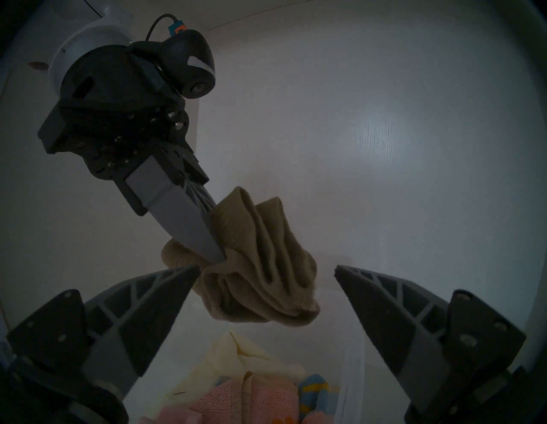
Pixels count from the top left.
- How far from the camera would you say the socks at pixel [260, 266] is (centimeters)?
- about 10.7 centimeters
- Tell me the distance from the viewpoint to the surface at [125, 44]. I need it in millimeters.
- about 120 millimeters
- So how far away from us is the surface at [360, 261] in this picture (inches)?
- about 18.0 inches
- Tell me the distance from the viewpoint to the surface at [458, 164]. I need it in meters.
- about 0.366 meters
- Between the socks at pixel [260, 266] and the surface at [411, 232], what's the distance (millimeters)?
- about 430 millimeters
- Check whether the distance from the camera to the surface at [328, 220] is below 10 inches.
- no
